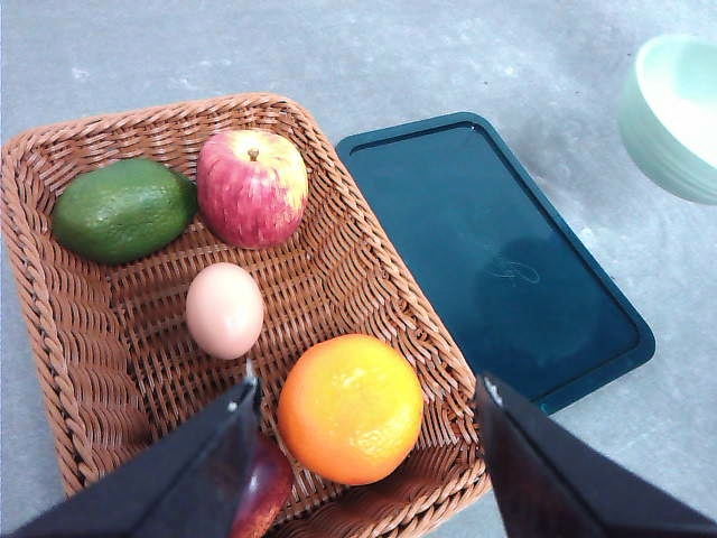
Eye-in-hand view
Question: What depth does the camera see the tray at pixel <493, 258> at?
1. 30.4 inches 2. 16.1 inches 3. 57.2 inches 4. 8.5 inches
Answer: 2

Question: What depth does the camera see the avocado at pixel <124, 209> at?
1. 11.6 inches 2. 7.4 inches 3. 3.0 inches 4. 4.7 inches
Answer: 1

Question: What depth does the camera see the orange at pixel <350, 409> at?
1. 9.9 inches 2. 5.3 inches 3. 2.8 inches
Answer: 1

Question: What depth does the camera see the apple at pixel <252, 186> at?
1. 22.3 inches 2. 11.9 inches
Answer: 2

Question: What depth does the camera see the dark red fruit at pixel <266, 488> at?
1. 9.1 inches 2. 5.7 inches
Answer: 1

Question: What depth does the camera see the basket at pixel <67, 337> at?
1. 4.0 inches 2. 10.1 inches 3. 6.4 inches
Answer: 2

